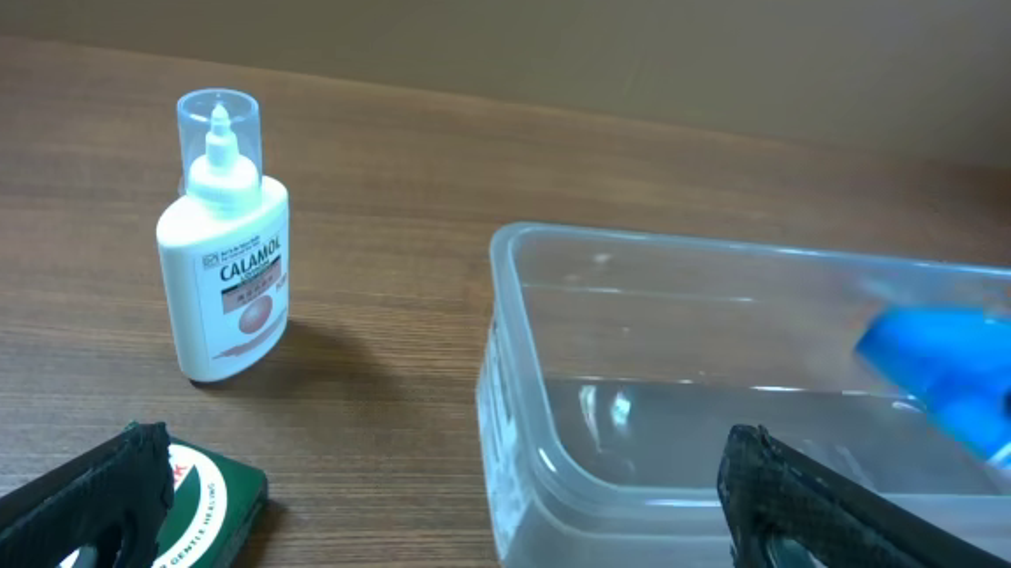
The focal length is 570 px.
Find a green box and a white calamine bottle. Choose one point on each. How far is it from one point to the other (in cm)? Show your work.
Green box: pixel (211, 498), depth: about 21.1 cm
White calamine bottle: pixel (225, 252), depth: about 23.3 cm
Difference across the image: about 9.2 cm
Depth difference = 23.3 - 21.1 = 2.2 cm
Straight-line distance = sqrt(difference across the image^2 + depth difference^2) = sqrt(9.2^2 + 2.2^2) = 9.5 cm
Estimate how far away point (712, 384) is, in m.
0.331
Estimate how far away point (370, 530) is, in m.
0.238
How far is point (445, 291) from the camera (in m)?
0.361
